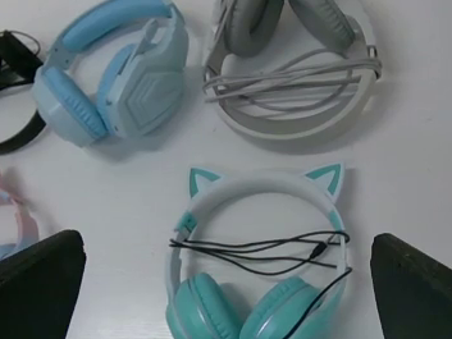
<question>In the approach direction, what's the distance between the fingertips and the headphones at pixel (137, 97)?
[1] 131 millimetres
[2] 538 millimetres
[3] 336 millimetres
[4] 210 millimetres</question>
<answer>3</answer>
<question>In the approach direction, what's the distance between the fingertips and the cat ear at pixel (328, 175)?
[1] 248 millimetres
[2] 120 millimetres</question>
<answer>1</answer>
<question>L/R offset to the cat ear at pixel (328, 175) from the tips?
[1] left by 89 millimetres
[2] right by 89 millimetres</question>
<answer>2</answer>
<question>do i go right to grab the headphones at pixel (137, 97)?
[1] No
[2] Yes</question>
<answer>1</answer>
